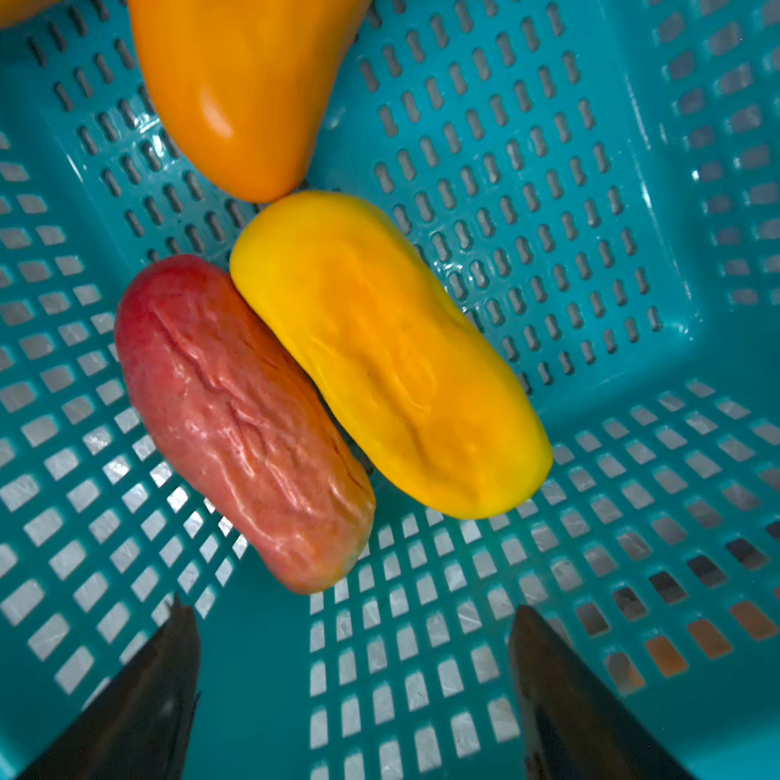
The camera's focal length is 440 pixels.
**Question:** Would moving the gripper 0.05 m in its pointing direction leave it still before the teal basket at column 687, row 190? (Y/N)
**Answer:** Y

**Question:** How far sideways must you move the gripper to be aligned with the teal basket?
**Answer:** Right: 0.113 m

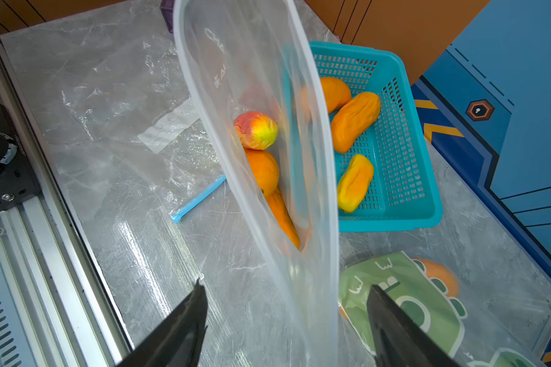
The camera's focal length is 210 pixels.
**Question:** Would moving the gripper 0.2 m in its pointing direction leave it still before the teal basket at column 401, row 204? (Y/N)
**Answer:** Y

**Question:** How far sideways must you move the gripper to be aligned with the teal basket?
**Answer:** Right: 0.221 m

